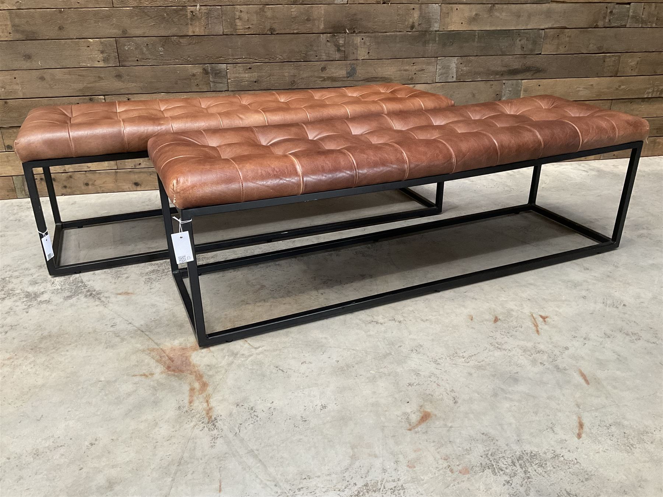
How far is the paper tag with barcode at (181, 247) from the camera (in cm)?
148.7
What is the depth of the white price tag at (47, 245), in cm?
196.3
